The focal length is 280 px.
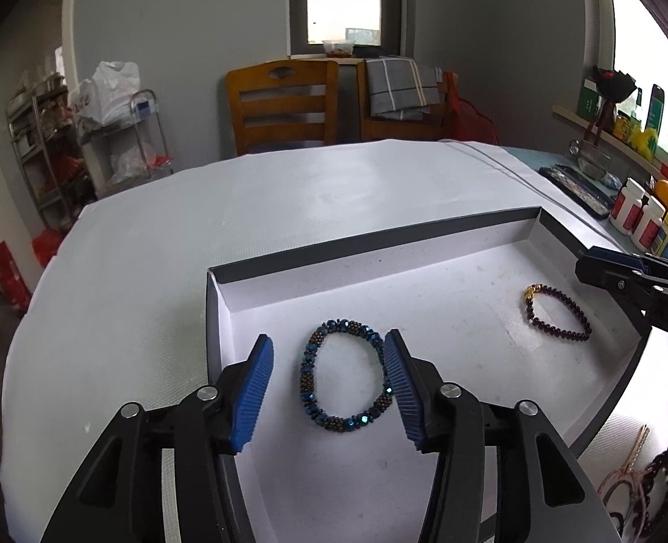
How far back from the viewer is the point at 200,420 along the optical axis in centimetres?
6.2

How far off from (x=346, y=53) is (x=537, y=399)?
1.178 m

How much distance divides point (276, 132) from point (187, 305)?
0.936 meters

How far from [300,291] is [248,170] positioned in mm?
240

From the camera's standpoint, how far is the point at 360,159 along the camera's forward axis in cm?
36.1

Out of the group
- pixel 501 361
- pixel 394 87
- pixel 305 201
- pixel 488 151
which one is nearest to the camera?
pixel 501 361

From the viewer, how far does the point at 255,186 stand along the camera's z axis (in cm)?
30.4

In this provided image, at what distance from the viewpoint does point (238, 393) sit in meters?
0.077

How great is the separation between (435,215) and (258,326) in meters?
0.199

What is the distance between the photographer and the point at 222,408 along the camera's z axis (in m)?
0.072

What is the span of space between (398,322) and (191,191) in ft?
0.962

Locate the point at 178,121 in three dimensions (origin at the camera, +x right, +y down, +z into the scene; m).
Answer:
(-0.600, -0.582, 0.825)

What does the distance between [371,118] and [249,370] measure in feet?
3.404

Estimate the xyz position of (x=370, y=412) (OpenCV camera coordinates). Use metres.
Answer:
(0.018, 0.069, 0.123)

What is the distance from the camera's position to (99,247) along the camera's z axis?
230mm

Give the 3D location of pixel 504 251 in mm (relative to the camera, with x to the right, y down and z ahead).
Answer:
(156, -18, 218)

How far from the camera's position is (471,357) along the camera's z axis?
147 millimetres

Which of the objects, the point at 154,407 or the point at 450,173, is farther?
the point at 450,173

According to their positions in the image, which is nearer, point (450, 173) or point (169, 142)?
point (450, 173)

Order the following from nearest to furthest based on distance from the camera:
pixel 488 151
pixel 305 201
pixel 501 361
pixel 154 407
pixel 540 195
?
pixel 154 407 < pixel 501 361 < pixel 305 201 < pixel 540 195 < pixel 488 151

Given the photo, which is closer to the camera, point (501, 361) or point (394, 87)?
point (501, 361)

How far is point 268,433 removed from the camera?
0.388 feet

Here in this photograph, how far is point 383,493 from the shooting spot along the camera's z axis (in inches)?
3.73
